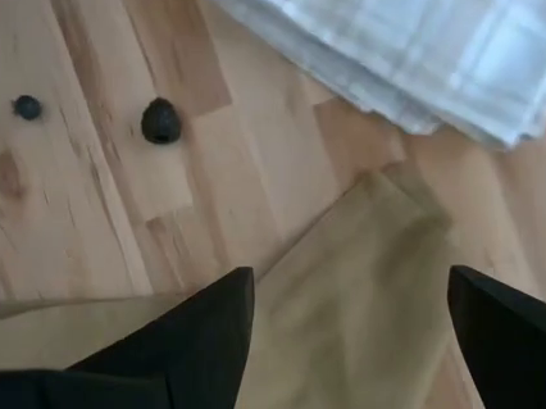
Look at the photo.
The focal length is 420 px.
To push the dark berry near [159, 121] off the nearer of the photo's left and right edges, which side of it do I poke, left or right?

Right.

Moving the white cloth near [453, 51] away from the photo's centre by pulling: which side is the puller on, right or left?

Right.

